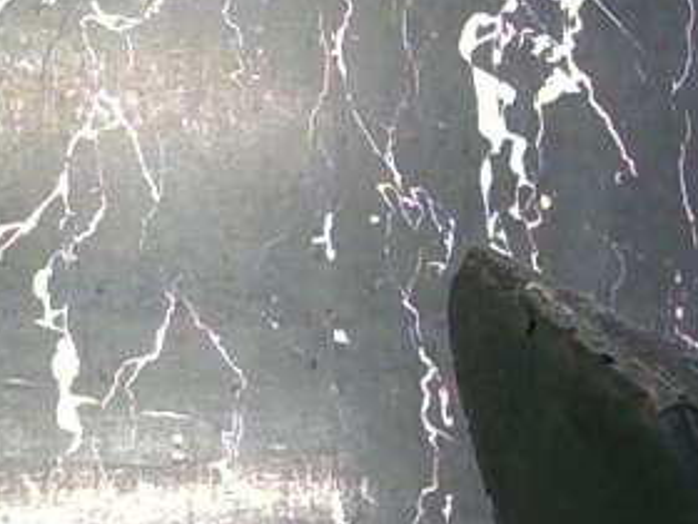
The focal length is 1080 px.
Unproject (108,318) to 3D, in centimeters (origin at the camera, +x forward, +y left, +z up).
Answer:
(34.7, 7.8, -1.8)

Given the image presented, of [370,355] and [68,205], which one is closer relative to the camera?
[68,205]

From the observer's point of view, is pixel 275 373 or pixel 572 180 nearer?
pixel 275 373

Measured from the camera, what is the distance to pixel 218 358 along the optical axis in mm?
365

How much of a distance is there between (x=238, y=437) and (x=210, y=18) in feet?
0.466

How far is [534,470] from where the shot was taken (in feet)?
0.419

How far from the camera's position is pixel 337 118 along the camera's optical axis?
385mm

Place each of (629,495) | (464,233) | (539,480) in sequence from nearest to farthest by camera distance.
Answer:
(629,495) → (539,480) → (464,233)

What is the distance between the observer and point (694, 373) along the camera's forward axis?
0.349ft

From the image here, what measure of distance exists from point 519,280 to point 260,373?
0.807 feet

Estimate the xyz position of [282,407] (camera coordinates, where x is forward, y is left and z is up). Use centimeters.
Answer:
(37.6, 2.4, -4.9)

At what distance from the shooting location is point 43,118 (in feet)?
1.103

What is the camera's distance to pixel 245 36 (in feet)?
1.212

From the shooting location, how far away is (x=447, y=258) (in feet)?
1.333

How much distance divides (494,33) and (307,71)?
0.080 m

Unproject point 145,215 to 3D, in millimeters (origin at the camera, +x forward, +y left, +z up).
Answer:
(353, 67, 15)

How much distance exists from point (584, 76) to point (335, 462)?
0.177 meters

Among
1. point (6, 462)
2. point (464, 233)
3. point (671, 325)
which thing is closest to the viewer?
point (6, 462)

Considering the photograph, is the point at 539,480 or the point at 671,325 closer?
the point at 539,480

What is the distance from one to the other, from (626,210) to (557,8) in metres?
0.082

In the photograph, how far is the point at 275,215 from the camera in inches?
14.74

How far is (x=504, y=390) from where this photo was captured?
0.135 m

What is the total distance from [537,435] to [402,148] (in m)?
0.278
